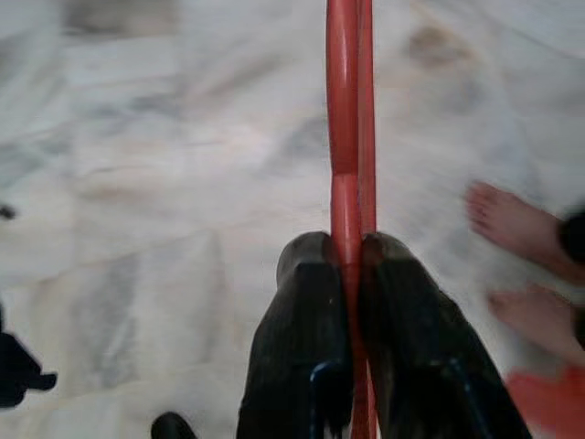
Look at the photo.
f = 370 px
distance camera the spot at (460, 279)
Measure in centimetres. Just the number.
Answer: 59.6
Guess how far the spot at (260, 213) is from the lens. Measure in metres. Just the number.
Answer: 0.653
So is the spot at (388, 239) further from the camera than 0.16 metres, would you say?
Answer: no
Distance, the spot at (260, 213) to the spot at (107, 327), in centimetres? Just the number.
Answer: 32.7
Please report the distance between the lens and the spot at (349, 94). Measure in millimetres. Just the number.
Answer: 89
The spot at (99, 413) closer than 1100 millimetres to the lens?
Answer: yes
